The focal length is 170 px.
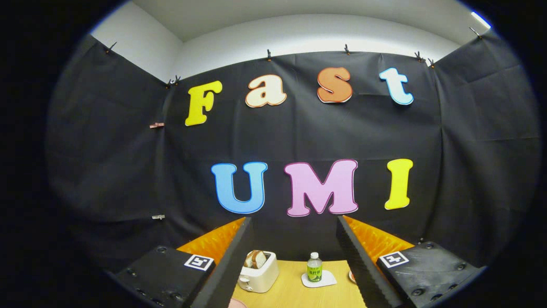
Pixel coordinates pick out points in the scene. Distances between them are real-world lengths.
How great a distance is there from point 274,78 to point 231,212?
0.918 meters

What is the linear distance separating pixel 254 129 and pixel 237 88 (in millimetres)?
348

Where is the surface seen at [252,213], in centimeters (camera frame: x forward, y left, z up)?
(87.5, 12.4, -36.7)

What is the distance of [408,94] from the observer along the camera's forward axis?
0.692 meters

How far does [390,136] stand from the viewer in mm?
707

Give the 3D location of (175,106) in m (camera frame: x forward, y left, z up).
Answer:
(1.135, 0.782, 0.416)

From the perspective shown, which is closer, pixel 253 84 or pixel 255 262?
pixel 255 262

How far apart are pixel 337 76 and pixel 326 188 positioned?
70.8 cm

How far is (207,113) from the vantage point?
39.91 inches

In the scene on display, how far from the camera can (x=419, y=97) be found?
66.9cm

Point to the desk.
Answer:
(292, 297)

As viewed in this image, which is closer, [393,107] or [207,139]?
[393,107]

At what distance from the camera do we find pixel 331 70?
842 millimetres

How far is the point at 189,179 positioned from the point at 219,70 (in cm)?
88.0

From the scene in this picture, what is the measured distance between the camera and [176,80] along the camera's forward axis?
118.8 cm

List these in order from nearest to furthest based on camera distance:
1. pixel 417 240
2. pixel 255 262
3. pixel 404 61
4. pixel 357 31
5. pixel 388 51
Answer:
pixel 255 262, pixel 417 240, pixel 404 61, pixel 388 51, pixel 357 31

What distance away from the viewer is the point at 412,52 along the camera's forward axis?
0.722 meters

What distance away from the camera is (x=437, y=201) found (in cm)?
57.1
